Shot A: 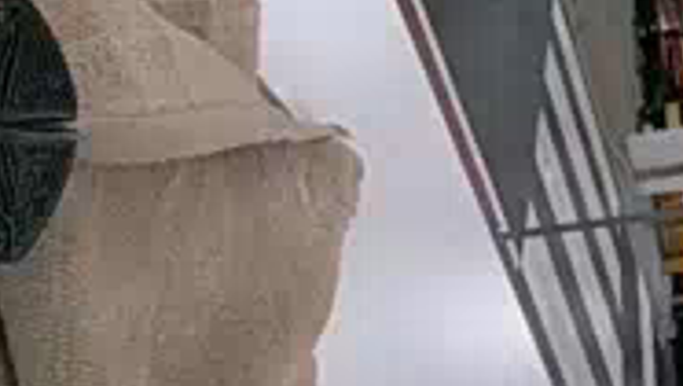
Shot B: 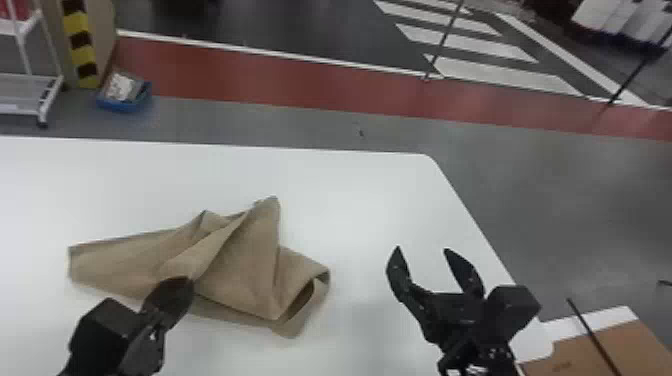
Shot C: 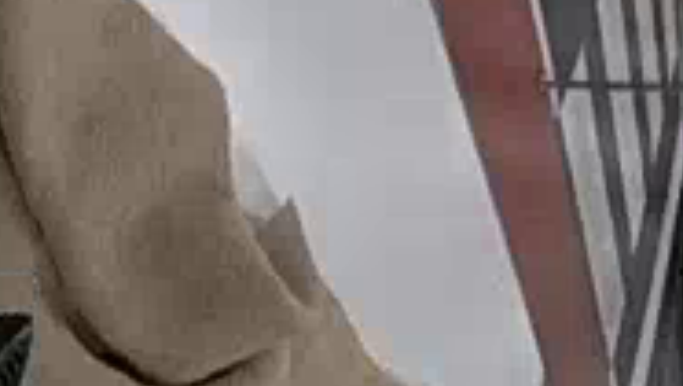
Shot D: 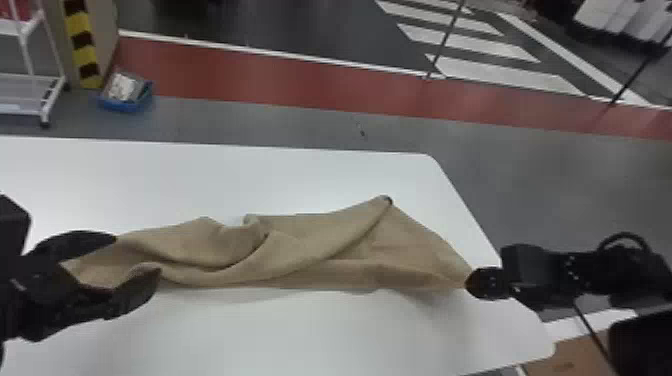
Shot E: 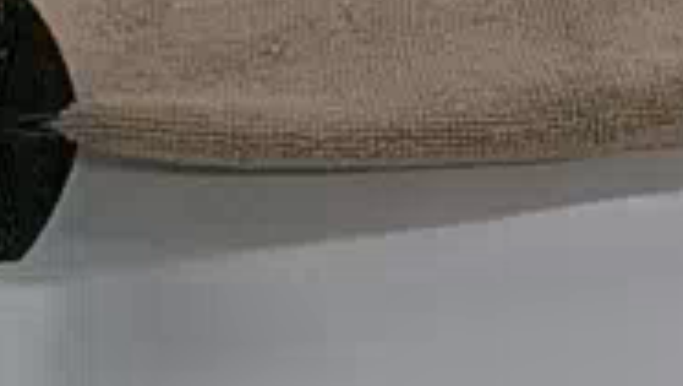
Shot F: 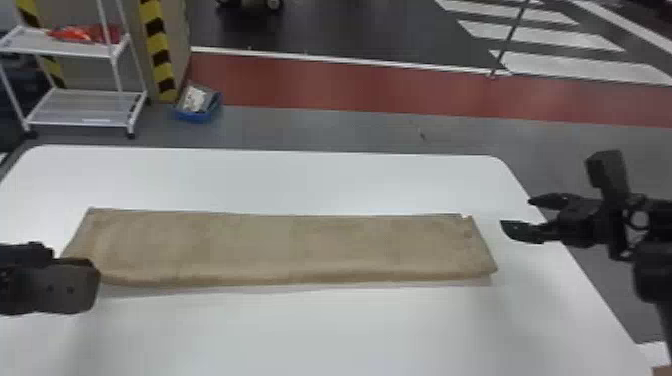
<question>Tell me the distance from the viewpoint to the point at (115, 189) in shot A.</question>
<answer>0.30m</answer>
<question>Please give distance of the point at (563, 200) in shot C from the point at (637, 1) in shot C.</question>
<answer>1.99m</answer>
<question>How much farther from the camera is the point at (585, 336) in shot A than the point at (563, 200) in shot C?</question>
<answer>0.91m</answer>
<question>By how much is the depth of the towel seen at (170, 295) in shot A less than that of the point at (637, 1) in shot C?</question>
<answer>5.00m</answer>
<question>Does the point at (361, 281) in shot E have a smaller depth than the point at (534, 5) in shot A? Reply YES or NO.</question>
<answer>YES</answer>
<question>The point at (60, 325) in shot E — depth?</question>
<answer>0.23m</answer>
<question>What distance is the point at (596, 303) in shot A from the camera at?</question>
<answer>5.53m</answer>
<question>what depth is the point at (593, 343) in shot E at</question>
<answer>0.23m</answer>
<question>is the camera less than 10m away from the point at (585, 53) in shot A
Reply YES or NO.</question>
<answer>YES</answer>
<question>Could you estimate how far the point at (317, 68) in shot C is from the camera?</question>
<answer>0.48m</answer>
